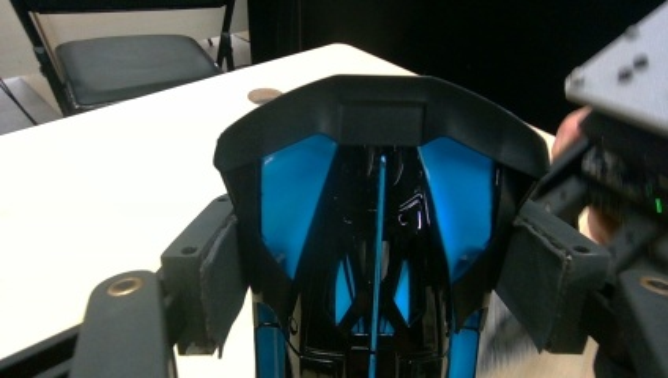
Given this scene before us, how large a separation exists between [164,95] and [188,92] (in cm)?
2.8

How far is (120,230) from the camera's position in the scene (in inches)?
10.38

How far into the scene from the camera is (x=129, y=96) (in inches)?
35.14

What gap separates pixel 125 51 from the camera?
1.023 m

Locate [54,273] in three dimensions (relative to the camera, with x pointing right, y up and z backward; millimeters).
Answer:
(-191, -57, -231)

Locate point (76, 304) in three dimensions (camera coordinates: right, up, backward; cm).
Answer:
(-16.6, -7.4, -21.7)

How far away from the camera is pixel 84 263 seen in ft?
0.785

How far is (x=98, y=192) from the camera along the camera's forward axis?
287mm

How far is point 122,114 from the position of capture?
0.375 metres

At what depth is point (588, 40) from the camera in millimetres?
819

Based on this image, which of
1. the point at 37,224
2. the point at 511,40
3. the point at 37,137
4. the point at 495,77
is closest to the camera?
the point at 37,224

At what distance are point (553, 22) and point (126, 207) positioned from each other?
3.366 feet

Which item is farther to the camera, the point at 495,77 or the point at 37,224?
the point at 495,77

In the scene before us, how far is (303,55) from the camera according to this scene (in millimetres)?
557

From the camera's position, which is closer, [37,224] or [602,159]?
[602,159]

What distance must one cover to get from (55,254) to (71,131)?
159 millimetres

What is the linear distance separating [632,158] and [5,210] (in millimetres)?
407
